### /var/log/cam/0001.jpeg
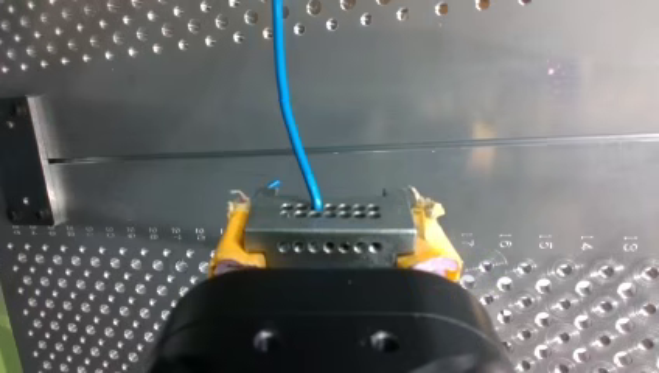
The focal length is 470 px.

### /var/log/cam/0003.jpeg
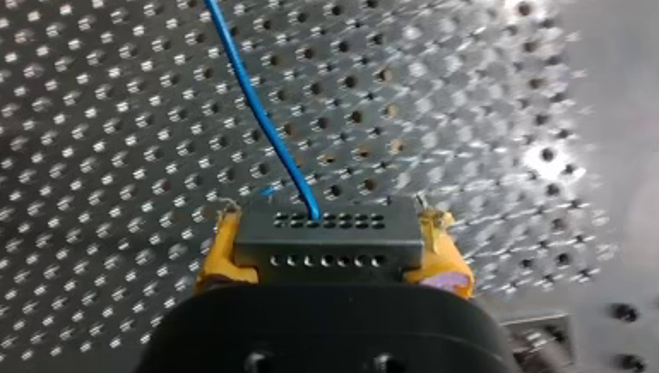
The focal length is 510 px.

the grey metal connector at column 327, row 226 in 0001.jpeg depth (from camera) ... 0.118 m
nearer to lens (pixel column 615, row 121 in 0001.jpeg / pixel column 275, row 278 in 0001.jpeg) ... pixel column 275, row 278 in 0001.jpeg
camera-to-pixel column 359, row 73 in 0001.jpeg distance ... 0.289 m
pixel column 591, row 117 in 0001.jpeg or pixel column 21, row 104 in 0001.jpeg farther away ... pixel column 21, row 104 in 0001.jpeg
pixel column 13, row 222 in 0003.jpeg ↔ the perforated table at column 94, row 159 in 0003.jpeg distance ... 0.068 m
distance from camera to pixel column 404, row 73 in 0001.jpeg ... 0.280 m
